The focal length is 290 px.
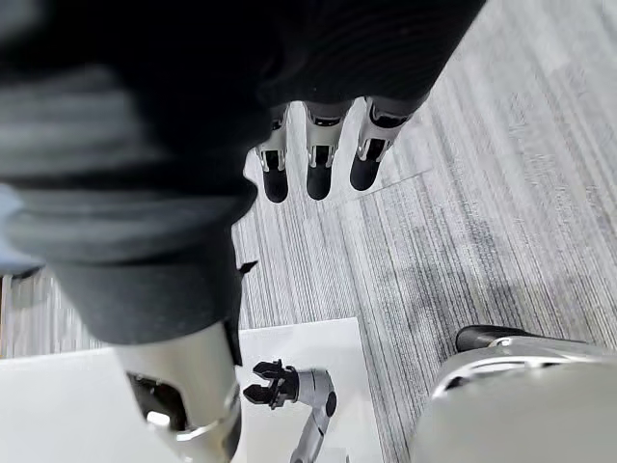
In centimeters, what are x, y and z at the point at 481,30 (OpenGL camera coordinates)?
(33.7, 39.3, -52.7)

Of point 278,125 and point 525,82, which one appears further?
point 525,82

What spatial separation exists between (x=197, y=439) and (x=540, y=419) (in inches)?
7.20

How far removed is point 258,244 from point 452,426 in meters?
0.590

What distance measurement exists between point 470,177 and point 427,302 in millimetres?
233

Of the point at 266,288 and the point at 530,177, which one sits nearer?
the point at 530,177

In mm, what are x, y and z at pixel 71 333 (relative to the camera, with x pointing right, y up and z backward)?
(-902, -361, -1134)

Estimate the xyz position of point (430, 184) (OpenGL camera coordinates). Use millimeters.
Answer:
(244, 107, -539)

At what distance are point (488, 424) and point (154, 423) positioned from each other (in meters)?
0.184

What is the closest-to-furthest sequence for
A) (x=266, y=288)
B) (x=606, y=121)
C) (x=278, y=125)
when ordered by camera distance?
1. (x=278, y=125)
2. (x=606, y=121)
3. (x=266, y=288)

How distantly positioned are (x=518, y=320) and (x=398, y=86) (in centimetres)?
52.4

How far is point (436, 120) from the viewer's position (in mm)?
549

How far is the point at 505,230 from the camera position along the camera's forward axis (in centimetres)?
47.3

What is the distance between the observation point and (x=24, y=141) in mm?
43

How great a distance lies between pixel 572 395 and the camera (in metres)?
0.165

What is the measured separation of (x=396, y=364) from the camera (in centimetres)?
52.4

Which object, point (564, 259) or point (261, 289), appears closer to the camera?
point (564, 259)

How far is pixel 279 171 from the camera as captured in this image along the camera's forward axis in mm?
165

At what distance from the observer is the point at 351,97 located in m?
0.067

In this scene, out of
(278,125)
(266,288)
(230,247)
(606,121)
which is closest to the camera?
(230,247)

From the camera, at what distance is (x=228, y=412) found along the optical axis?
0.261ft

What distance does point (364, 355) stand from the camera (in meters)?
0.552

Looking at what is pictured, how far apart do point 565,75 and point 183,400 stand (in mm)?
671
